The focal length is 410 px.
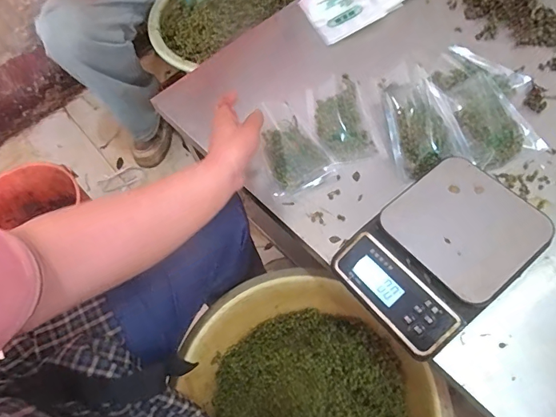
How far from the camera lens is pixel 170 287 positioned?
19.20 inches

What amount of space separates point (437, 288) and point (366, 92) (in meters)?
0.318

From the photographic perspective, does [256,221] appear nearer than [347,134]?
No

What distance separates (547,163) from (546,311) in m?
0.209

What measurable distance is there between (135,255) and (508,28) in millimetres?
685

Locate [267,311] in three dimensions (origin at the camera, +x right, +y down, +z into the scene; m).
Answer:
(-0.018, 0.171, 0.681)

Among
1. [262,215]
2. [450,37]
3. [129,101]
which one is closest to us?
[450,37]

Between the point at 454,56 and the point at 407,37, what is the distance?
125 mm

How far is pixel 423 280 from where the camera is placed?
450 millimetres

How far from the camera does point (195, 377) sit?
24.34 inches

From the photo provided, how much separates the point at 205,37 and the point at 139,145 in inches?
17.06

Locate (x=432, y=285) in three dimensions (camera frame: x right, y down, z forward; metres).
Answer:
(0.168, 0.084, 0.444)

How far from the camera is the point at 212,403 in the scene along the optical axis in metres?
0.648

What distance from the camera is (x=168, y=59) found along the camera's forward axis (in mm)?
902

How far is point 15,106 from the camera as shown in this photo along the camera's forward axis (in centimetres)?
136.0

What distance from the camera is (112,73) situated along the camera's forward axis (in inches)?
37.54

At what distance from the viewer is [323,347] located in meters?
0.629

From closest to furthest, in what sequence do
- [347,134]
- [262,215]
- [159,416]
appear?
[159,416], [347,134], [262,215]

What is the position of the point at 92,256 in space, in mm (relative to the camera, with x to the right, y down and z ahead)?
(-175, 45, 385)

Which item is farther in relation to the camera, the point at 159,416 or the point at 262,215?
the point at 262,215

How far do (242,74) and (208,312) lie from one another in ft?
1.581

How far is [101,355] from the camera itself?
442 mm

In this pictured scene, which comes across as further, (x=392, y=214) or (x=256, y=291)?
(x=256, y=291)
